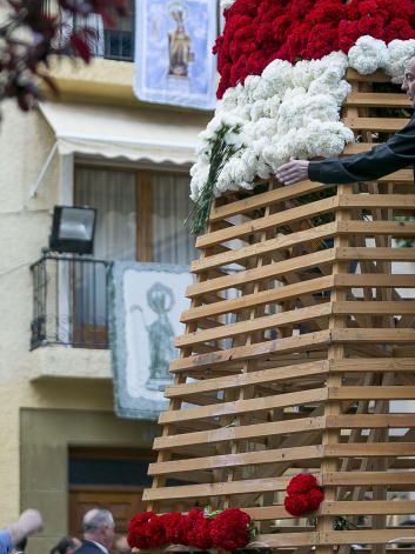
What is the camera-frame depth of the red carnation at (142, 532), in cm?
1494.6
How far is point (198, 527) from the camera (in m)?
14.063
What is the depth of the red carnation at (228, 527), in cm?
1365.4
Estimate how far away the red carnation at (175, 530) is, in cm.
1457.7
